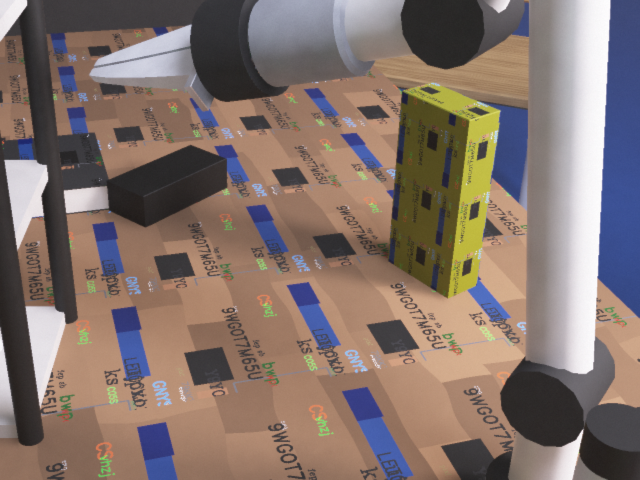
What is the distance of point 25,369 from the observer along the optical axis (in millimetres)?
668

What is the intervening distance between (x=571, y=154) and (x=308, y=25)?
184 mm

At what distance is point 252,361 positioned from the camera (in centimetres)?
79.8

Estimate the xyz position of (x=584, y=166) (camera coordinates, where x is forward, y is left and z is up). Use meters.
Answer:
(0.514, -0.143, 0.040)

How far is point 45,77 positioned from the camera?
0.72 meters

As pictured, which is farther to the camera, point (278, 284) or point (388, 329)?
point (278, 284)

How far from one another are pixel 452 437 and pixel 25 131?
72.4cm

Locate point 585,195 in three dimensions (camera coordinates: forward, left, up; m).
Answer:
(0.522, -0.146, 0.024)

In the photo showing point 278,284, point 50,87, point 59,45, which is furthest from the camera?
point 59,45

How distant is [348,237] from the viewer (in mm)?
987

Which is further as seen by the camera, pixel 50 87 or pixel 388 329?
pixel 388 329

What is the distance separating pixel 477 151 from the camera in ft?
2.71

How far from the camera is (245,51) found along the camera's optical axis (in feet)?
2.01

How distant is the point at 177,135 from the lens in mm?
1199

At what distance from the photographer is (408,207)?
898 mm

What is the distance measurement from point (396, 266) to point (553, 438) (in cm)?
37.8

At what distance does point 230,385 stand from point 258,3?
31.3 cm
